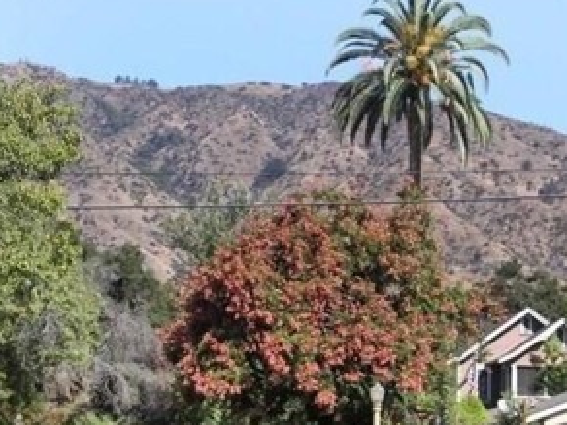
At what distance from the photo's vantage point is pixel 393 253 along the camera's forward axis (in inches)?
2261

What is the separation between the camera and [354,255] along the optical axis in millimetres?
57497

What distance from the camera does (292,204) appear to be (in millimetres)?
57878

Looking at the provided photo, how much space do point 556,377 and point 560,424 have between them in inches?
578

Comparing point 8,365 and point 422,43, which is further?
point 422,43

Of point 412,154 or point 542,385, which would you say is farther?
point 542,385

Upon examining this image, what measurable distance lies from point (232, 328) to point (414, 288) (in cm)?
586

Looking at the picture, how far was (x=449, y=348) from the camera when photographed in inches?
2296

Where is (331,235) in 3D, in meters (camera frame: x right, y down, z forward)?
(1.47, 0.72, 57.30)

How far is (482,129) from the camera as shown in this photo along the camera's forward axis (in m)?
62.7

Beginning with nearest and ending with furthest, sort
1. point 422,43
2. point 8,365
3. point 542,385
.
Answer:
1. point 8,365
2. point 422,43
3. point 542,385

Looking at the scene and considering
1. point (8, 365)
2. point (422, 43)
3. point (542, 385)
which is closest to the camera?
point (8, 365)

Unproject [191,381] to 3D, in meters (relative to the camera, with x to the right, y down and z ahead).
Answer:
(-2.76, 5.05, 55.54)

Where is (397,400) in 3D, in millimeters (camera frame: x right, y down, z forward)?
(3538, 5865, 57924)

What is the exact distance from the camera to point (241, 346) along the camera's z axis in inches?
2204

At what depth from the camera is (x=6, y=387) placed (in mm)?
51511

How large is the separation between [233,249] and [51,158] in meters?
18.6

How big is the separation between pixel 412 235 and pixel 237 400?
7.42 metres

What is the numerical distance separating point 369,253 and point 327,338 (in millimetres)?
3330

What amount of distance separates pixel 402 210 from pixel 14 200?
35.0m

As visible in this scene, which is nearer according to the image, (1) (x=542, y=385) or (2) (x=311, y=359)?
(2) (x=311, y=359)

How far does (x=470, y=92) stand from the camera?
62.7 m

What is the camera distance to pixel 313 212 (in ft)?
189
